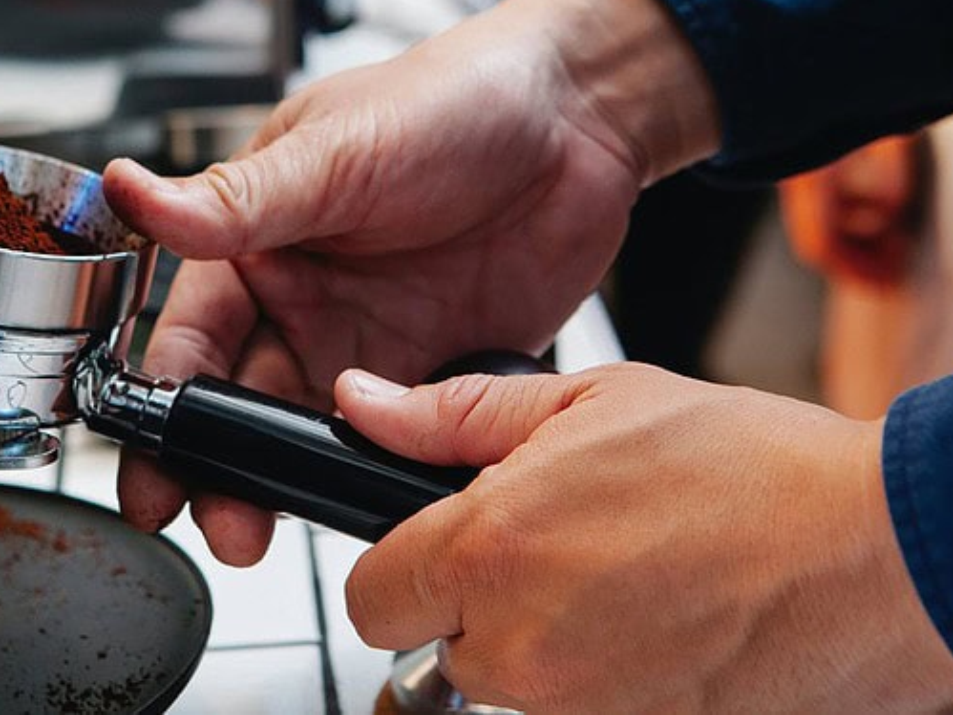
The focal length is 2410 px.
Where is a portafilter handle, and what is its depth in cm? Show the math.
Location: (268, 450)
Endpoints: (88, 396), (455, 492)
Size in the image = √((455 - 88)² + (492 - 396)²) = 379 px
Actual size ≈ 9.0 cm
Distance from the camera = focal length · actual size / size in the image = 2410 · 9.0 / 379 = 57.2 cm
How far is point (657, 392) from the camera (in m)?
0.552
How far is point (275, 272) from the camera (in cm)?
71.4
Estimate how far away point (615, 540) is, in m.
0.537
